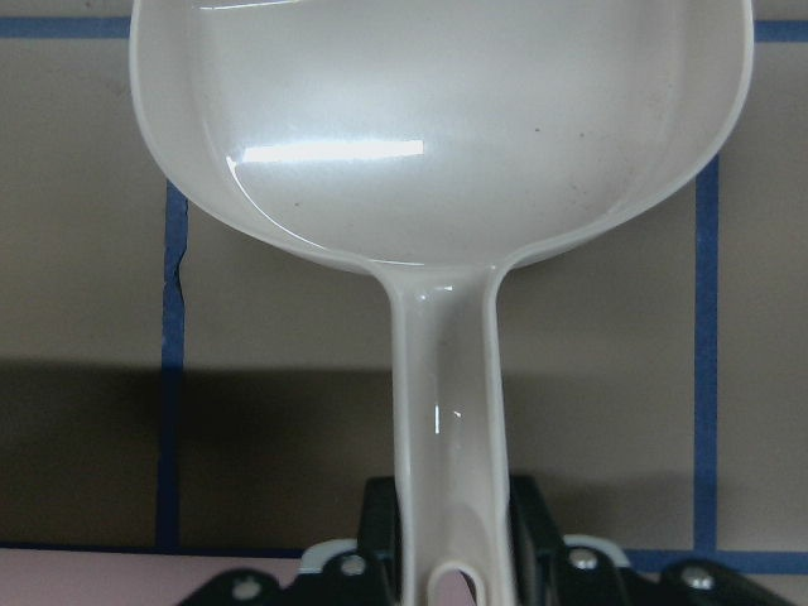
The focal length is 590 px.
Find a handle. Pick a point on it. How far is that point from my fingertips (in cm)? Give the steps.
Where the fingertips would meet: at (449, 514), depth ~ 16.0 cm
Handle: at (447, 384), depth ~ 16.4 cm
Forward = object depth - fingertip depth = 16.4 - 16.0 = 0.4 cm
Right of the fingertips ~ 0.0 cm
Down from the fingertips ~ -3.5 cm
Total distance = sqrt(forward**2 + right**2 + down**2) = sqrt(0.4**2 + 0.0**2 + (-3.5)**2) = 3.5 cm
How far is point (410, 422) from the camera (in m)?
0.156
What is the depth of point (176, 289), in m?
0.263
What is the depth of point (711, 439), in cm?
25.2
